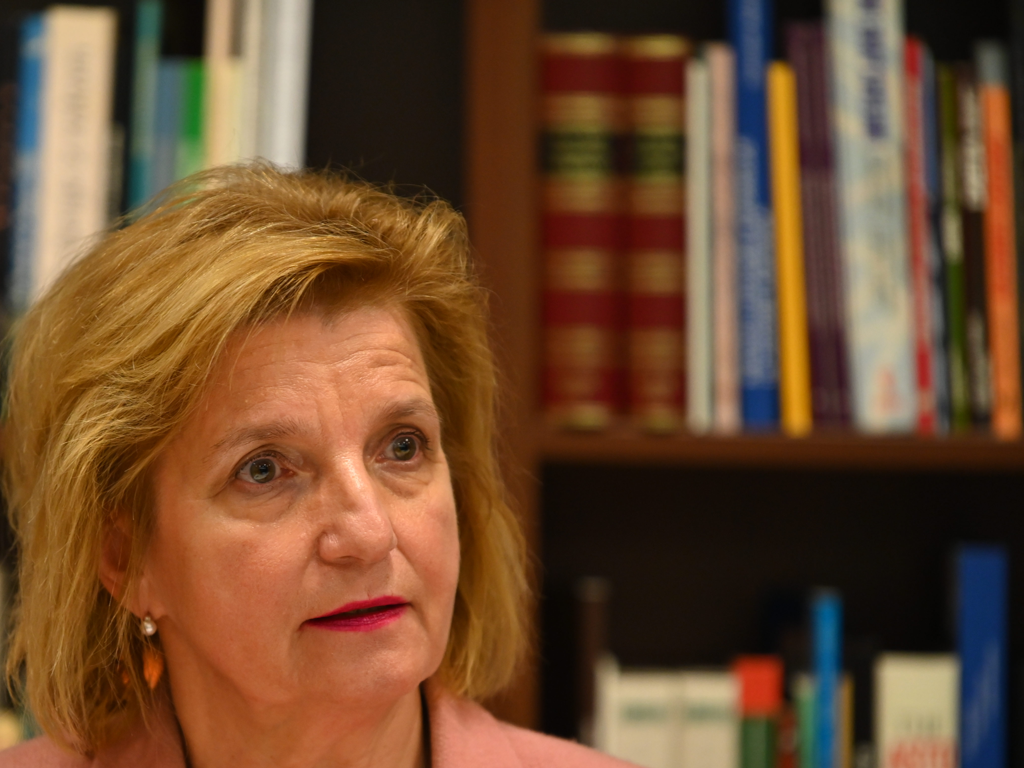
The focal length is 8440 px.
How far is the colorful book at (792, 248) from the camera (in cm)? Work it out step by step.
Opposite edges: (782, 61), (796, 437)
True span: about 23.1 cm
Apparent span = sqrt((796 - 782)^2 + (437 - 61)^2) = 376 px
Distance from the camera = focal length * true span / apparent span = 8440 * 23.1 / 376 = 518.5 cm
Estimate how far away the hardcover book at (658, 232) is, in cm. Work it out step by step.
Opposite edges: (655, 34), (655, 430)
True span: about 23.9 cm
Apparent span = 430 - 34 = 396 px
Distance from the camera = focal length * true span / apparent span = 8440 * 23.9 / 396 = 509.4 cm
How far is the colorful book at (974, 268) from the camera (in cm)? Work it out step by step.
Opposite edges: (967, 64), (978, 427)
True span: about 21.9 cm
Apparent span = sqrt((978 - 967)^2 + (427 - 64)^2) = 363 px
Distance from the camera = focal length * true span / apparent span = 8440 * 21.9 / 363 = 509.2 cm
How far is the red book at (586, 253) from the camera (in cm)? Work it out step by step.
Opposite edges: (581, 34), (581, 427)
True span: about 24.2 cm
Apparent span = 427 - 34 = 393 px
Distance from the camera = focal length * true span / apparent span = 8440 * 24.2 / 393 = 519.7 cm
